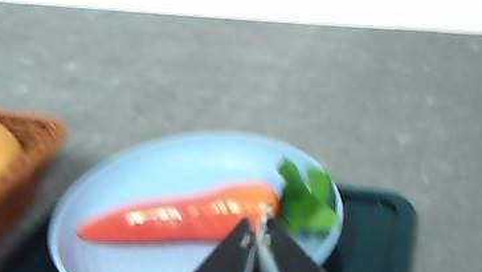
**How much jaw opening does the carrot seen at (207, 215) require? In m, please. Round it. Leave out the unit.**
0.03

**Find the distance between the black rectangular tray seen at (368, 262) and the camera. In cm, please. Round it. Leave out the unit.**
40

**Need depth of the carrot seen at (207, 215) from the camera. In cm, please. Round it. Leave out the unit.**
40

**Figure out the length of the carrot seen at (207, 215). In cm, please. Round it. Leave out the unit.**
13

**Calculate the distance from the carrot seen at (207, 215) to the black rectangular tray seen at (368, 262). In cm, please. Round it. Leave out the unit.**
11

